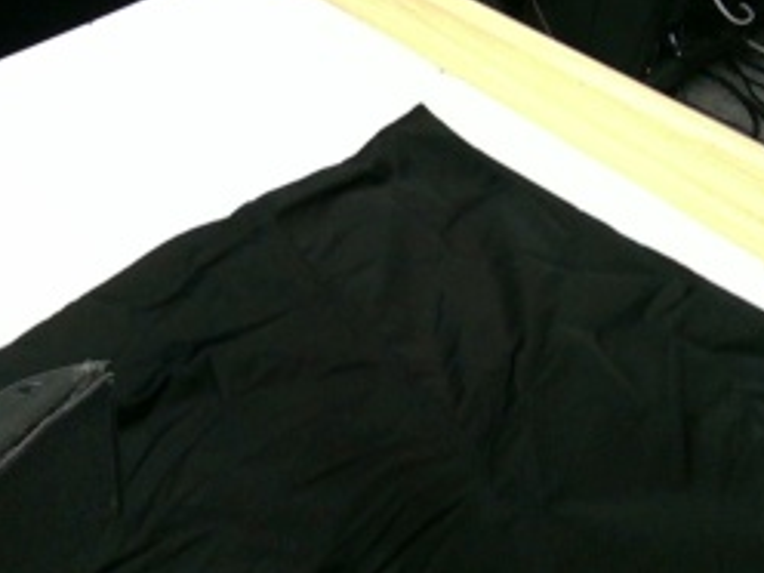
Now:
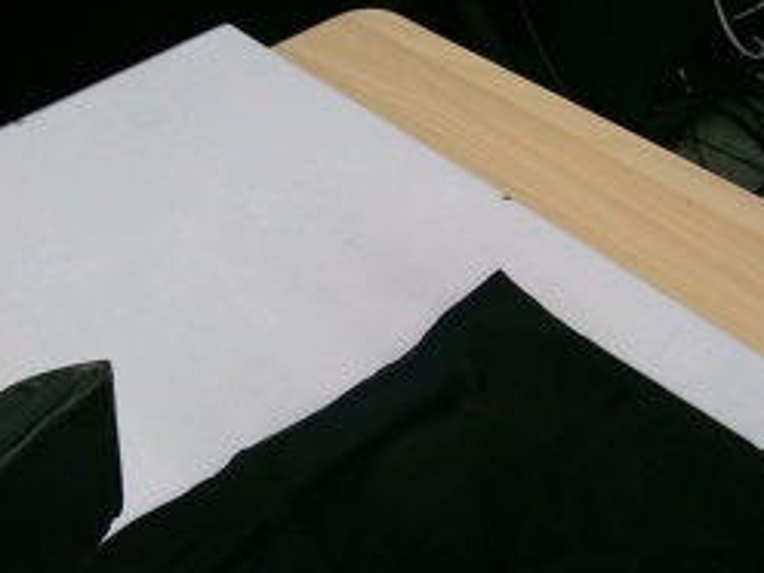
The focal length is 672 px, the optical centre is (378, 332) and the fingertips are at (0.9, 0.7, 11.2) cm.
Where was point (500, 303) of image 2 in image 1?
[420, 124]
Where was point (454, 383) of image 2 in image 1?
[382, 166]
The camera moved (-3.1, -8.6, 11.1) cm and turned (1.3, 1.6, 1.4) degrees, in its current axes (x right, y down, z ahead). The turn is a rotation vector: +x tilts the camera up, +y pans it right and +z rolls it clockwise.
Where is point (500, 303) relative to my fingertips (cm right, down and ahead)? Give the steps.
Same point in image 1: (420, 124)
Lens distortion: small
With the camera's turn undone = (420, 124) rotated by (-1.3, -1.6, -1.4) degrees = (396, 140)
Parallax in y = 140 - 303 = -163 px
Pixels from centre = 140 - 332 = -192 px
Depth = (focal length * move down - pixels from centre * move ahead) / parallax = (672 * (-8.6) - (-192) * 11.1) / (-163) = (-5779.2 - (-2131.2)) / (-163) = -3648 / (-163) = 22.4 cm
Right of the camera = (x - centre x) * depth / focal length = (500 - 378) * 22.4 / 672 = 4.1 cm
Down from the camera = (y - centre y) * depth / focal length = (303 - 332) * 22.4 / 672 = -1.0 cm
From the fingertips = (right, down, depth) - fingertips = (4.1, -1.0, 22.4) - (0.9, 0.7, 11.2) = (3.2, -1.7, 11.2) cm
Between the fingers? no
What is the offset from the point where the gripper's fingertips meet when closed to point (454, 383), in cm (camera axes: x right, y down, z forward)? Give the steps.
Same point in image 1: (382, 166)
Lens distortion: small
With the camera's turn undone = (382, 166) rotated by (-1.3, -1.6, -1.4) degrees = (359, 182)
Parallax in y = 182 - 383 = -201 px
Pixels from centre = 182 - 332 = -150 px
Depth = (focal length * move down - pixels from centre * move ahead) / parallax = (672 * (-8.6) - (-150) * 11.1) / (-201) = (-5779.2 - (-1665)) / (-201) = -4114.2 / (-201) = 20.5 cm
Right of the camera = (x - centre x) * depth / focal length = (454 - 378) * 20.5 / 672 = 2.3 cm
Down from the camera = (y - centre y) * depth / focal length = (383 - 332) * 20.5 / 672 = 1.6 cm
From the fingertips = (right, down, depth) - fingertips = (2.3, 1.6, 20.5) - (0.9, 0.7, 11.2) = (1.4, 0.9, 9.3) cm
Between the fingers? no
